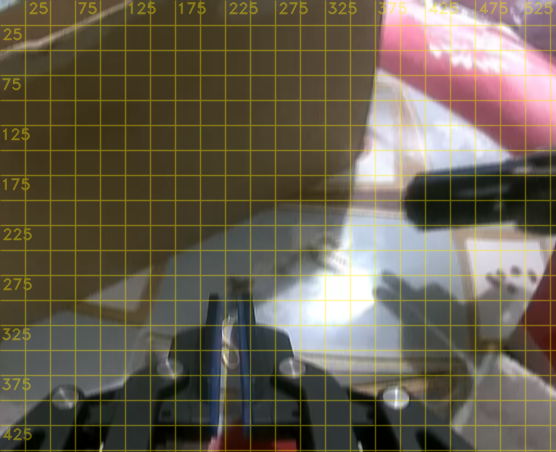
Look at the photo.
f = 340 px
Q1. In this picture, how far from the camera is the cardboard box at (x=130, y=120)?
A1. 0.090 meters.

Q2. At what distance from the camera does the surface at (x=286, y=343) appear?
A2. 0.096 meters.

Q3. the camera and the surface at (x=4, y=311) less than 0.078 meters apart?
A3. No.

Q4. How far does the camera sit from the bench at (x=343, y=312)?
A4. 0.132 meters.

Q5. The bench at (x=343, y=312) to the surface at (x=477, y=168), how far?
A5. 0.076 meters.

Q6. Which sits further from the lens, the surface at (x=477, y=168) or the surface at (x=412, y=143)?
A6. The surface at (x=412, y=143).

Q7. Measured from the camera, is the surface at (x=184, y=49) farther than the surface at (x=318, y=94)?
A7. No.

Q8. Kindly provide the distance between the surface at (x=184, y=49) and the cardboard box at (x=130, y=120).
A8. 0.027 meters.

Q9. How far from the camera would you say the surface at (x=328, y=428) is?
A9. 0.061 meters.

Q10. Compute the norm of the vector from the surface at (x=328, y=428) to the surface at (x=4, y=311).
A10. 0.132 meters.

